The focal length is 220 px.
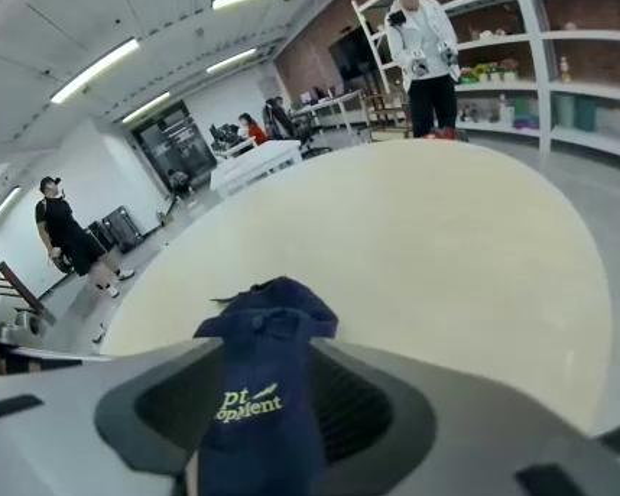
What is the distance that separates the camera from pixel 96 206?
10.089ft

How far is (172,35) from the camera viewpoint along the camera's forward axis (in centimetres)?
201.8

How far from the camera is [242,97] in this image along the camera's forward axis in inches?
196.73

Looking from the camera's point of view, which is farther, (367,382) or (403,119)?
(403,119)

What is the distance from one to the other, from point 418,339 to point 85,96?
15.445ft

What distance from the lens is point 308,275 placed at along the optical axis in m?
0.336

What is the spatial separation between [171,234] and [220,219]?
3.268 metres

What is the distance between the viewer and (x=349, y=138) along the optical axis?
3.822m

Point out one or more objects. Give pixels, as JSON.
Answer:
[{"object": "cap", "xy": [250, 437]}]

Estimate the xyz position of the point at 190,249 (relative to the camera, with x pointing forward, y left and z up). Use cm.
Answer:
(57.6, 34.8, -0.8)

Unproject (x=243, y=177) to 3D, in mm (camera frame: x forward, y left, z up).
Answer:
(1170, 373, 407)

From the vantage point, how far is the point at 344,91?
12.130ft

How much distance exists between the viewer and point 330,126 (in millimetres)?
5088

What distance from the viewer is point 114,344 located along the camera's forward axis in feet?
1.076

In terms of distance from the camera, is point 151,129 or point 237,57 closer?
point 237,57

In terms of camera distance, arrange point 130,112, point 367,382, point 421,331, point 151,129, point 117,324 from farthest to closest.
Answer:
point 151,129, point 130,112, point 117,324, point 421,331, point 367,382

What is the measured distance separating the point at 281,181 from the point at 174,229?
3496 millimetres

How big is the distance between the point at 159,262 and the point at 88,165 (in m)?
4.659
